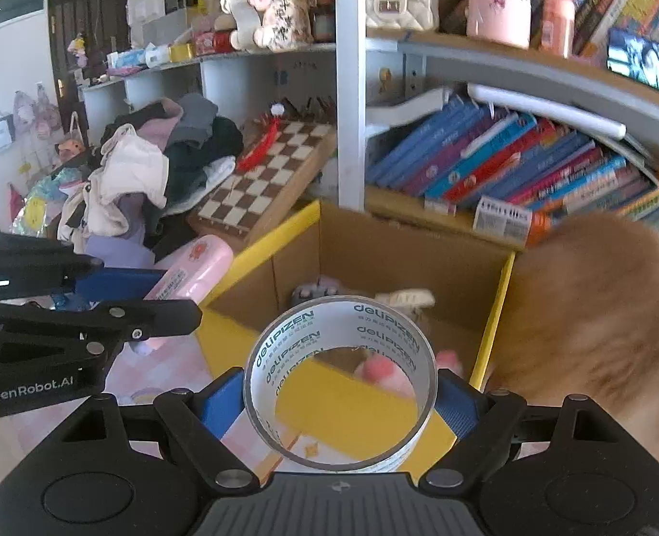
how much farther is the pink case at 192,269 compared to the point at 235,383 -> 5.3 centimeters
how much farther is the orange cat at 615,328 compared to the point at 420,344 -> 8.8 centimeters
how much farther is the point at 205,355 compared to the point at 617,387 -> 12.4 centimeters
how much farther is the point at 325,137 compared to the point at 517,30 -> 26.7 centimeters
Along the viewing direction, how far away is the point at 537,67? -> 41.3 centimeters
